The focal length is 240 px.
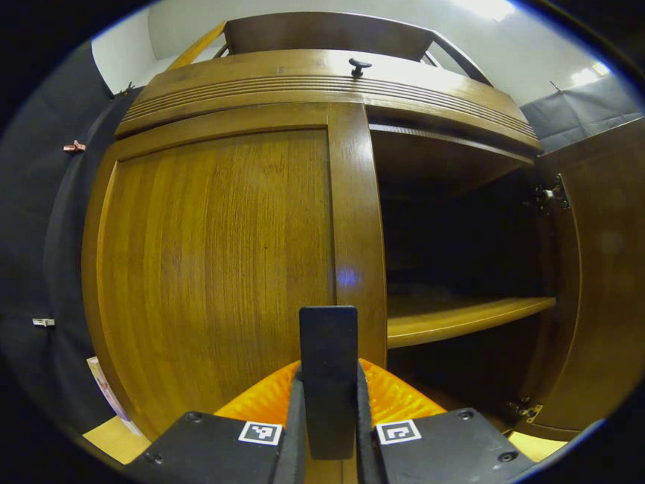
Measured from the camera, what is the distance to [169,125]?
6.58 inches

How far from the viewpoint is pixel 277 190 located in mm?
166

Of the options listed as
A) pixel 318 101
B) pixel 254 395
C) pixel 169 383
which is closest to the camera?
pixel 254 395

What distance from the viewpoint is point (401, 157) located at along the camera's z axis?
10.82 inches

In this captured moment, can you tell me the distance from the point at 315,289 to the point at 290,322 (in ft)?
0.101

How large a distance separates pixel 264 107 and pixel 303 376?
225 mm

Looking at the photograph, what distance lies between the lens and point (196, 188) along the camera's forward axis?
16.3cm

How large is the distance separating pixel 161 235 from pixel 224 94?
0.552 ft

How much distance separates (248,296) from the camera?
153 mm

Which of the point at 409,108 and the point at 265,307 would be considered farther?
the point at 409,108

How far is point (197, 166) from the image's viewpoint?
0.543ft

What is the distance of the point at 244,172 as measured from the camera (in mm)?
167

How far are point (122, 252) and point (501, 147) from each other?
0.436 meters

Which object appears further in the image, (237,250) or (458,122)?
(458,122)

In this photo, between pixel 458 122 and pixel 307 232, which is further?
pixel 458 122

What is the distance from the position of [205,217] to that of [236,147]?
69 millimetres

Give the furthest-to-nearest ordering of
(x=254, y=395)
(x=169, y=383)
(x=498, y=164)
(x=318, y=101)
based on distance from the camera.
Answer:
(x=498, y=164)
(x=318, y=101)
(x=169, y=383)
(x=254, y=395)

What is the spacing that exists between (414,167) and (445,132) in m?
0.094

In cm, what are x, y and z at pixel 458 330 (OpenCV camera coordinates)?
(12.5, 9.2, 17.9)

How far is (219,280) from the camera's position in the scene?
154 mm

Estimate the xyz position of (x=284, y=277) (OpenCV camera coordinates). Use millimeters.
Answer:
(-26, 27, 156)

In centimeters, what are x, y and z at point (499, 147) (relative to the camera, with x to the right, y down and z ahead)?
(22.8, -14.2, 22.2)

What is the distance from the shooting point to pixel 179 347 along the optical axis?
0.467 feet
